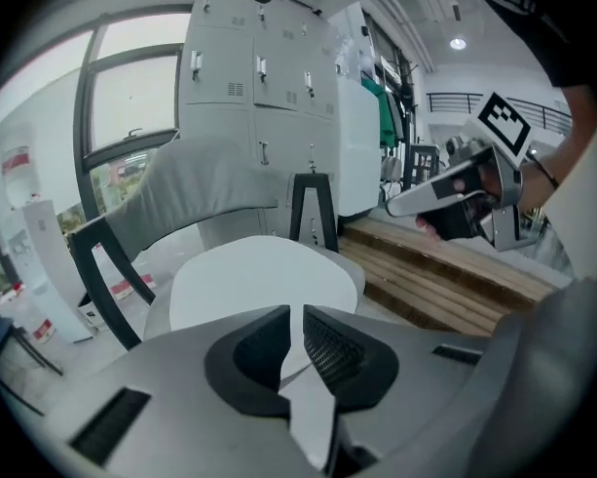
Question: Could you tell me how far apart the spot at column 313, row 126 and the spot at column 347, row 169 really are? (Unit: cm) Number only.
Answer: 37.4

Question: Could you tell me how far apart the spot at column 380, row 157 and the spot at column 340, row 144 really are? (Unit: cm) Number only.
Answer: 49.8

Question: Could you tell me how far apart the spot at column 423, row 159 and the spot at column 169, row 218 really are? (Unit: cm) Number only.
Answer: 295.5

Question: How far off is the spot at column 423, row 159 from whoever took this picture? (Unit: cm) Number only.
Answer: 172.1

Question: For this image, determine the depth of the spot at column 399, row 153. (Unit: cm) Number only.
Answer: 187.1

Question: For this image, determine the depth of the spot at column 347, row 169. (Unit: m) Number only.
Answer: 0.944

